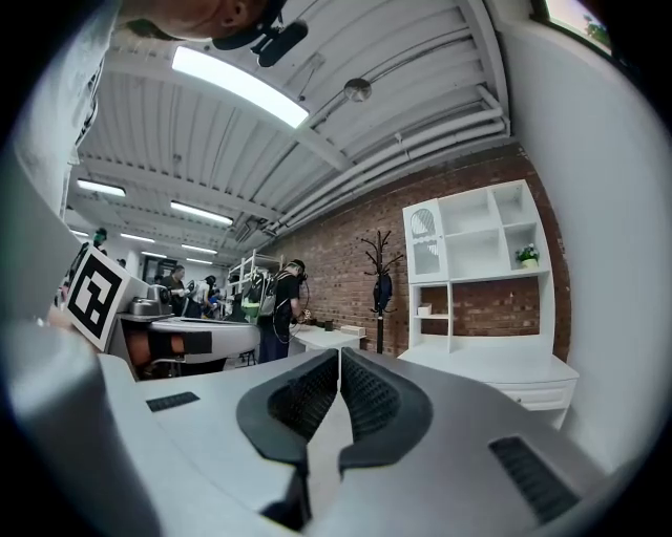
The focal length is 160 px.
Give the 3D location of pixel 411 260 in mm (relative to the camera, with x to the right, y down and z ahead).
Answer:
(579, -70, 1218)

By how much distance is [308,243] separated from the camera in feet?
9.357

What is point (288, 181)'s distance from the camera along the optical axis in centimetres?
237.6

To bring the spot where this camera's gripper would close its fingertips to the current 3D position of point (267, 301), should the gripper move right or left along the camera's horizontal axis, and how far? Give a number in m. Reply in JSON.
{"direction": "left", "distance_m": 0.709}

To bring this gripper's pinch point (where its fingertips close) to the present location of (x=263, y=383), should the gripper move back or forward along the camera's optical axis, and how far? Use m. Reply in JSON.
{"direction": "back", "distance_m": 0.050}

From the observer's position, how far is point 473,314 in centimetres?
107.5

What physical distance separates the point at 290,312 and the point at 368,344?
0.949 metres

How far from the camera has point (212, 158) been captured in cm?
168.1

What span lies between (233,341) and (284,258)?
11.375 feet

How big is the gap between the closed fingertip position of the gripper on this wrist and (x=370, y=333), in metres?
1.791

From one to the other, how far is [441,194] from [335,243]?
1527 millimetres

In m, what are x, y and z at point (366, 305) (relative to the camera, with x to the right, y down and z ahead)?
(0.324, 0.429, 1.822)

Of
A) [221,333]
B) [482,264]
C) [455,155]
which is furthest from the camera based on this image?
[455,155]

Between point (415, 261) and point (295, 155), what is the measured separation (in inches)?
80.16

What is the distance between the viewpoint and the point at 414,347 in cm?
110.7

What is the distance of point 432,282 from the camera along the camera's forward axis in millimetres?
1081

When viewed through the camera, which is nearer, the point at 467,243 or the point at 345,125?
the point at 467,243

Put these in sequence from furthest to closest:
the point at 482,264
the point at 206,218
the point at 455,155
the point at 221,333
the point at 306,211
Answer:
the point at 206,218
the point at 306,211
the point at 455,155
the point at 482,264
the point at 221,333

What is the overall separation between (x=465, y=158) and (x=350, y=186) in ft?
4.636

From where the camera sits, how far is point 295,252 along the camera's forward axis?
3.099m

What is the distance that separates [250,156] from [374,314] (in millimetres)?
2681

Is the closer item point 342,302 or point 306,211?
point 342,302

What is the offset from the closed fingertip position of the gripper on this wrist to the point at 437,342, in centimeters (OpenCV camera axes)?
(84.0, 57.2, 105.1)

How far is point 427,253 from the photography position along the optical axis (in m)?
1.140

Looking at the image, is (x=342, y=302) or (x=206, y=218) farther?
(x=206, y=218)

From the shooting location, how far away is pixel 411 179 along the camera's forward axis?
1666 millimetres

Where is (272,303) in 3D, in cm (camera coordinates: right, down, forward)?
(-68.0, 35.0, 152.4)
